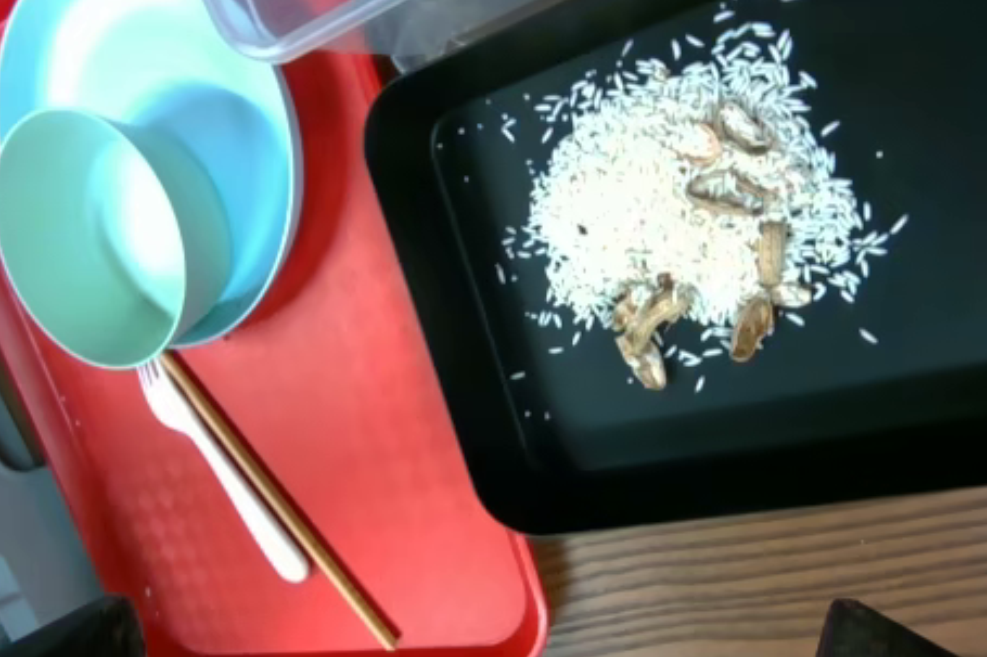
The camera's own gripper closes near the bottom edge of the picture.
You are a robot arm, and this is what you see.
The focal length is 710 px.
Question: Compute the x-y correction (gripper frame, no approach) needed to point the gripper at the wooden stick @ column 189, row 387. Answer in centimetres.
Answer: left 16 cm / down 9 cm

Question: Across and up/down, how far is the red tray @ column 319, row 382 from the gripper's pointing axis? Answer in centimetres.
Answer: left 8 cm / down 8 cm

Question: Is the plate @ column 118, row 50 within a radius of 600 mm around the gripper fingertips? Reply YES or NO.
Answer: YES

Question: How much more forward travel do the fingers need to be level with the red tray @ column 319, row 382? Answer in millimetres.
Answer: approximately 249 mm

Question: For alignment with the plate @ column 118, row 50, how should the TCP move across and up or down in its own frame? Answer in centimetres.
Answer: left 18 cm / up 7 cm

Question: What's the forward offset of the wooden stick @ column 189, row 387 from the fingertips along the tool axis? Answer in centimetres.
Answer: approximately 27 cm

